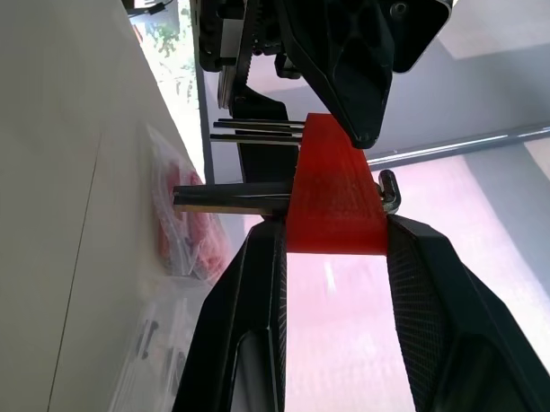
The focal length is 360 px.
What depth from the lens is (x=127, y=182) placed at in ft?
1.36

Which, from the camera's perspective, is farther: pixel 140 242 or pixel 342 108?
pixel 140 242

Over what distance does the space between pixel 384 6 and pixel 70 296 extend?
11.78 inches

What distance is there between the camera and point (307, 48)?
0.285 feet

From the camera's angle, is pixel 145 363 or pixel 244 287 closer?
pixel 244 287

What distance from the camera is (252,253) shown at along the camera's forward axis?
7.6cm

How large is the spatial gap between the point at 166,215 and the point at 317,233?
39.7 cm

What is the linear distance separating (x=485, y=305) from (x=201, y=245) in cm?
44.4

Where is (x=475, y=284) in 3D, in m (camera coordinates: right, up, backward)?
(0.038, -0.015, -0.066)

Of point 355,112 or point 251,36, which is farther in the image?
point 251,36

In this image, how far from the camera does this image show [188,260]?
0.48 meters

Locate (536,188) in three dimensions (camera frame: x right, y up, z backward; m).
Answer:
(0.644, 0.042, -0.863)

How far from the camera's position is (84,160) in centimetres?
35.0

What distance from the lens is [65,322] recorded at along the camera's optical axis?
0.28 m

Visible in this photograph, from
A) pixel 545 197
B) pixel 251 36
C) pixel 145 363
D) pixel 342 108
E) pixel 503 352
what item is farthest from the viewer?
pixel 545 197

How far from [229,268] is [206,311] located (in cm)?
1.1

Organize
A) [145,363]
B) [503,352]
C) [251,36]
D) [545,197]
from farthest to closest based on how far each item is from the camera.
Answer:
[545,197]
[145,363]
[251,36]
[503,352]

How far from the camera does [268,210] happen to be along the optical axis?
10.7cm

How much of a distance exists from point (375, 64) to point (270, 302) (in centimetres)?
6.3

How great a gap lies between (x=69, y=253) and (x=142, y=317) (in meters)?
0.13

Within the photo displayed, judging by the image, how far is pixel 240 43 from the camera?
13.1 centimetres

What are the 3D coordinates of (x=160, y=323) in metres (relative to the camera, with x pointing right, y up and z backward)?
(-0.123, -0.127, -0.381)

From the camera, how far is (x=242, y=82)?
14.6 centimetres
